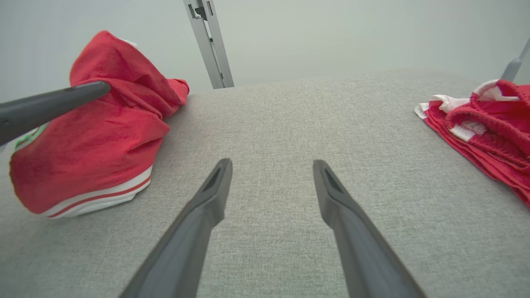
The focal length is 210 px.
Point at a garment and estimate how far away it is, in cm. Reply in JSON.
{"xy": [81, 164], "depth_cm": 17.6}
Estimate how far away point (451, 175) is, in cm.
17.7
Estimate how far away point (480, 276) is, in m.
0.12
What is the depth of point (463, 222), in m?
0.15
